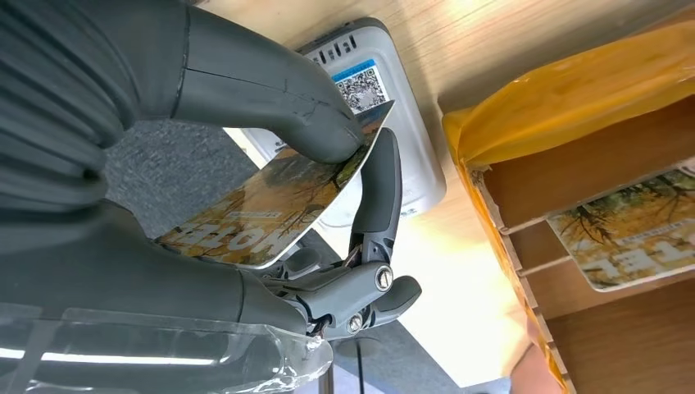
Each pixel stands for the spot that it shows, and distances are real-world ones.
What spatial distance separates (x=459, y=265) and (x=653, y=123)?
19.7 cm

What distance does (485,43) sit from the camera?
182 millimetres

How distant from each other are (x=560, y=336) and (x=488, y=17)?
20.5 cm

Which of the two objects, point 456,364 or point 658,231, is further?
point 456,364

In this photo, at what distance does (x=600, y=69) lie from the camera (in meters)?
0.156

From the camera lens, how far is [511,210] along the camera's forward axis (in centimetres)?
17.3

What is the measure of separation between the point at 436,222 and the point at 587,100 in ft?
0.492

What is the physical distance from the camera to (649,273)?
0.360 feet

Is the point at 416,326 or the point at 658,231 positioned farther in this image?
the point at 416,326

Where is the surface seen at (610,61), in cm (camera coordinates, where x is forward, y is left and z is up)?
(15.4, -11.7, 6.2)

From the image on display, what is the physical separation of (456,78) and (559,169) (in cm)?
7.2

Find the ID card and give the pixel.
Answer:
(279, 205)

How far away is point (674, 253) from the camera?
112 mm

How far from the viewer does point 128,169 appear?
3.905ft

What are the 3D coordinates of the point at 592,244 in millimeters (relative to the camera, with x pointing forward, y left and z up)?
(134, -94, -16)

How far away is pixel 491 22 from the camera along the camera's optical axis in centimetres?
17.5

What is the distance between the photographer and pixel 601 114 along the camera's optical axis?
0.494ft

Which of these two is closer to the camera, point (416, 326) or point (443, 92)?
point (443, 92)
